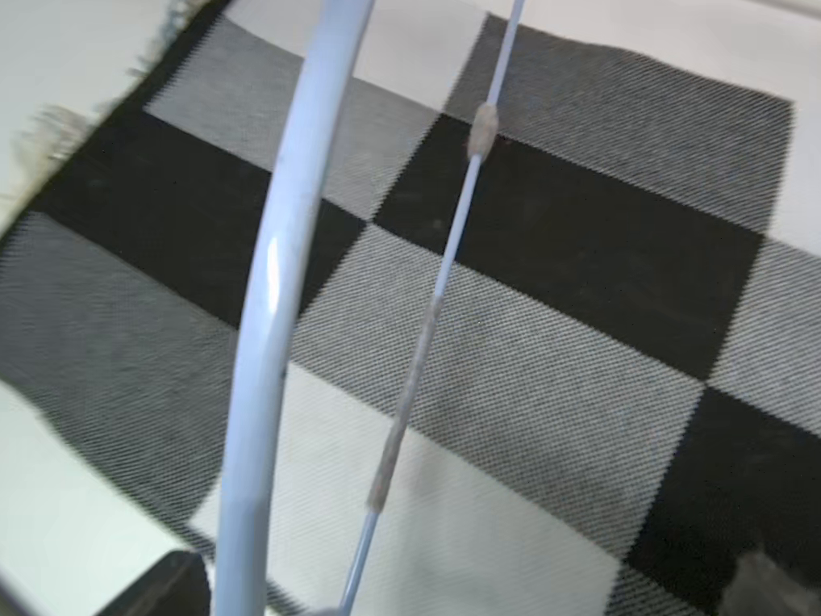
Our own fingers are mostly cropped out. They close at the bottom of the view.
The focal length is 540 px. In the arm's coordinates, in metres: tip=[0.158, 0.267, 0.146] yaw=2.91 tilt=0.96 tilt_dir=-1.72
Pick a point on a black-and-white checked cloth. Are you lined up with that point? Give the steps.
Black-and-white checked cloth: at (692, 391)
Spot straight below the gripper: (493, 584)
Error right in the image ≈ 0.083 m
Error up in the image ≈ 0.065 m
Image right, in the arm's axes = (cos(yaw), sin(yaw)) = (cos(2.91), sin(2.91)) = (-0.973, 0.230)
Image up, in the arm's axes = (-sin(yaw), cos(yaw)) = (-0.230, -0.973)
Move = error right × image right + error up × image up = 0.083 × (-0.973, 0.230) + 0.065 × (-0.230, -0.973) = (-0.096, -0.044) m
New position = tip + move = (0.158, 0.267) + (-0.096, -0.044) = (0.062, 0.223) m
Distance to move = √((-0.096)² + (-0.044)²) = 0.106 m
Lined up (within 0.02 m)? 0.106 ≥ 0.02, so no
